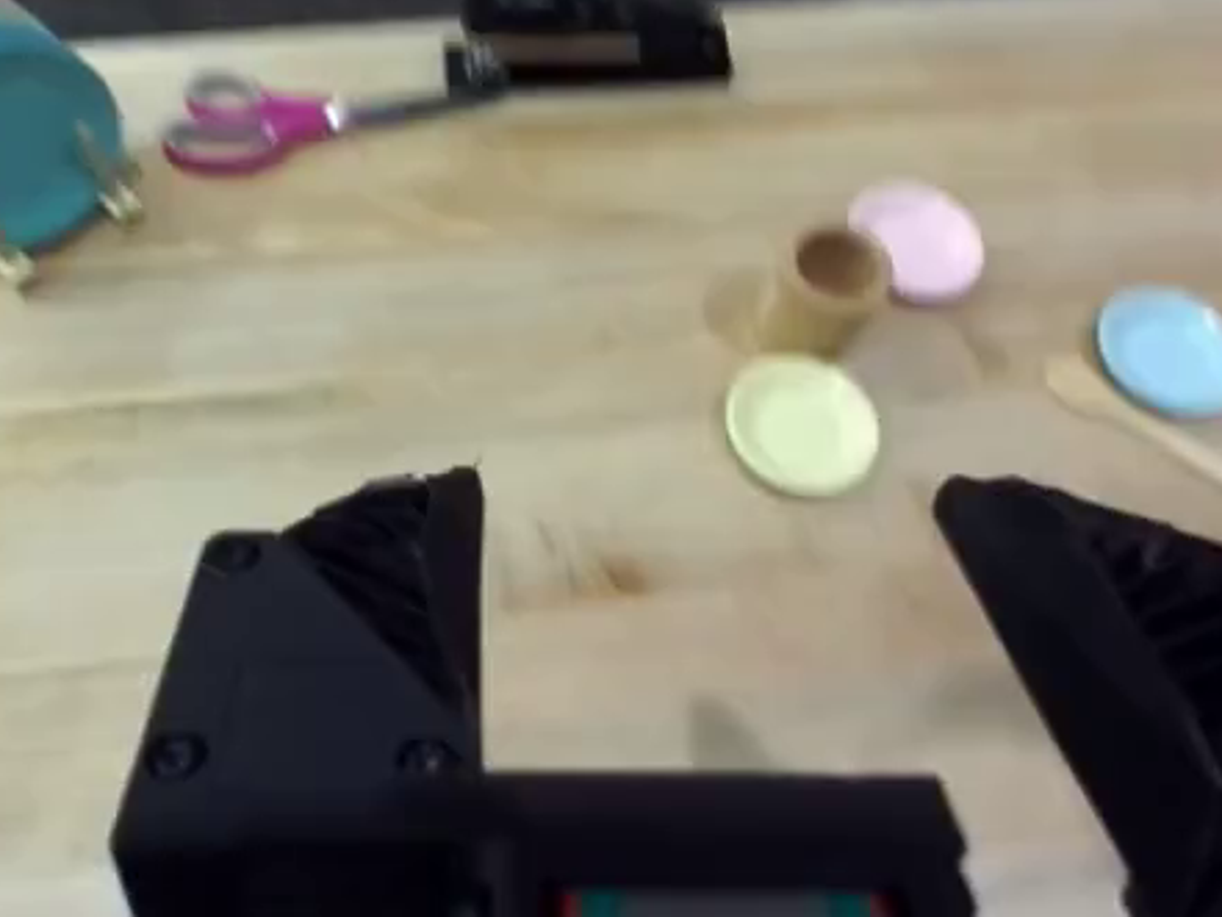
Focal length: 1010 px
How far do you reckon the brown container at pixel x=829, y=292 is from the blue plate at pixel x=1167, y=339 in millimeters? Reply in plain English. approx 200 millimetres
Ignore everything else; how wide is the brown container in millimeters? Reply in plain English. The brown container: about 53 millimetres.
